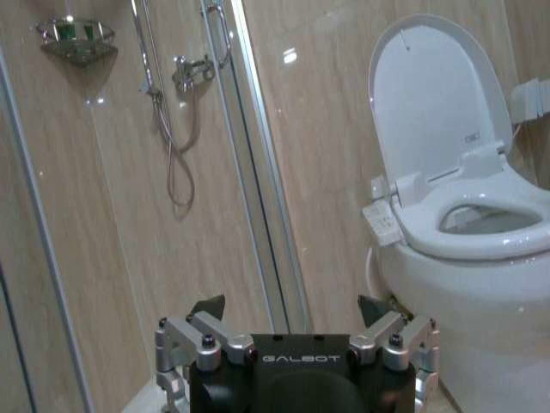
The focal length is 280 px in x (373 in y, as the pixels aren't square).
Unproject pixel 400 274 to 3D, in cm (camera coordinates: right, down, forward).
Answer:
(39.7, 15.7, 89.7)

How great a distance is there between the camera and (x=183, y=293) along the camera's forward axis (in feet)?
4.677

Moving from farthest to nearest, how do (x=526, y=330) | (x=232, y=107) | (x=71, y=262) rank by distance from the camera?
(x=71, y=262) → (x=232, y=107) → (x=526, y=330)

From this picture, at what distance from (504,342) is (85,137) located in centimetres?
173.1

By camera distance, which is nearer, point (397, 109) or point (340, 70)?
point (397, 109)

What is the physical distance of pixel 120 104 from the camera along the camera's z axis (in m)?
1.439

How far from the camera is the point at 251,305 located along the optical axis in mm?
1378

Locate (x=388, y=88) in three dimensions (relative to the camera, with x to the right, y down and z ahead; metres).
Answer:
(0.407, -0.329, 1.019)

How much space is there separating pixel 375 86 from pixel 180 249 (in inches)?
41.50

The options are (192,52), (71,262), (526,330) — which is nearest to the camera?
(526,330)

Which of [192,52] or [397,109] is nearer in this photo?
[397,109]

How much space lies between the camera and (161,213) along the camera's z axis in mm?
1428

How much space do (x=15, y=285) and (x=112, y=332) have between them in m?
0.424

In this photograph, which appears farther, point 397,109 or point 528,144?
point 528,144

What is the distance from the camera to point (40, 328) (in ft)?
3.289

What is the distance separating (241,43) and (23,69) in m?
0.903

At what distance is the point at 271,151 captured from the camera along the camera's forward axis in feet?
4.371

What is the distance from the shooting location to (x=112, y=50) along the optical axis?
4.670 ft

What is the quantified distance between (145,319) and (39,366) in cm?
50.8

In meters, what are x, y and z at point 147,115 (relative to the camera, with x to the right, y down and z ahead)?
(-0.653, -0.354, 1.423)

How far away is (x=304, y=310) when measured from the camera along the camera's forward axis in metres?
1.337

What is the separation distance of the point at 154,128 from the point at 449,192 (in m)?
1.317

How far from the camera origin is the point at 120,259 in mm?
1431
